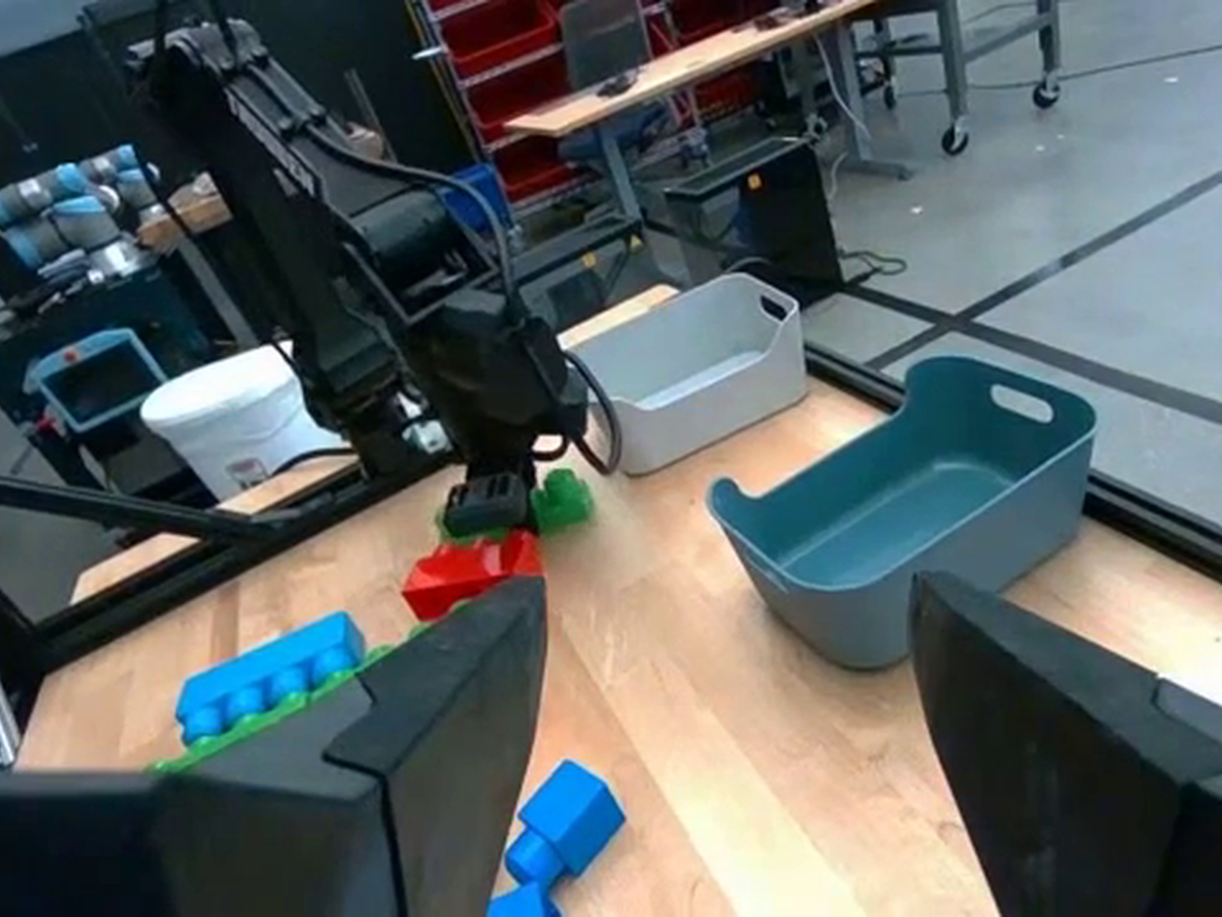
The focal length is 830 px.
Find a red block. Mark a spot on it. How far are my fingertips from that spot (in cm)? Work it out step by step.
Where the fingertips would meet: at (733, 605), depth ≈ 10.9 cm
Red block: at (459, 571), depth ≈ 58.7 cm
Ahead = object depth - fingertip depth = 58.7 - 10.9 = 47.8 cm
Right of the fingertips ≈ -14.8 cm
Down from the fingertips ≈ 5.7 cm
Straight-line distance = sqrt(ahead^2 + right^2 + down^2) = sqrt(47.8^2 + (-14.8)^2 + 5.7^2) = 50.4 cm
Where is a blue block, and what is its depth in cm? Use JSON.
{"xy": [288, 666], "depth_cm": 56.5}
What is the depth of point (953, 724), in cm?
9.3
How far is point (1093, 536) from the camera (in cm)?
47.2
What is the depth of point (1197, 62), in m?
3.799
